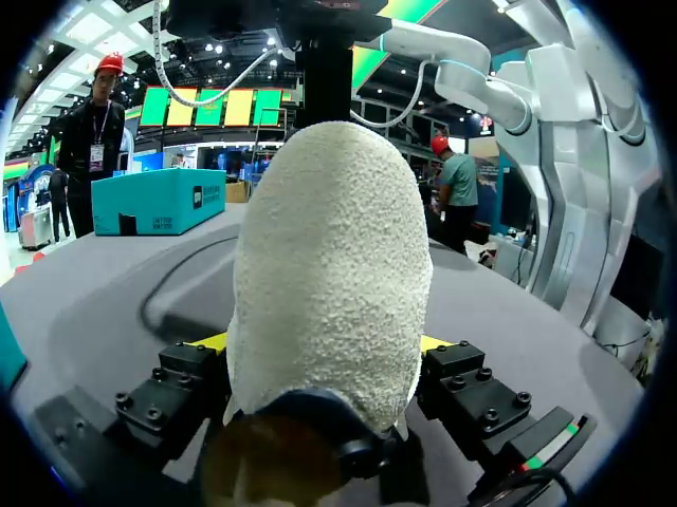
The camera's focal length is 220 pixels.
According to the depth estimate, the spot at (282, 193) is 0.053 m from the camera.
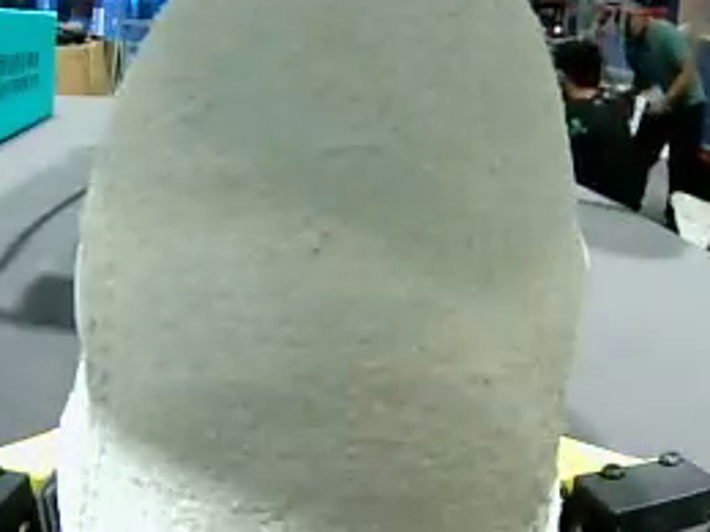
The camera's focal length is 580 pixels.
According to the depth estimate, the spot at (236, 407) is 0.054 m from the camera.
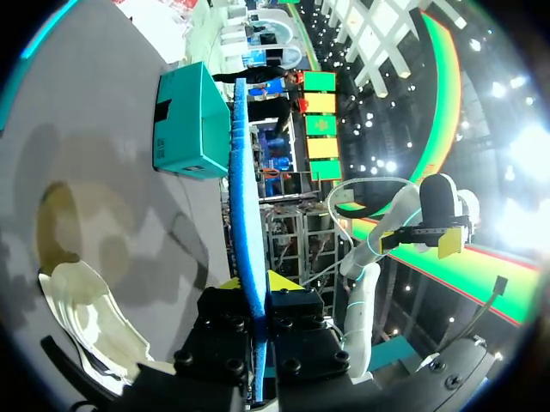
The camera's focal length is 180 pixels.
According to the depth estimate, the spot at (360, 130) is 5.309 m from the camera.
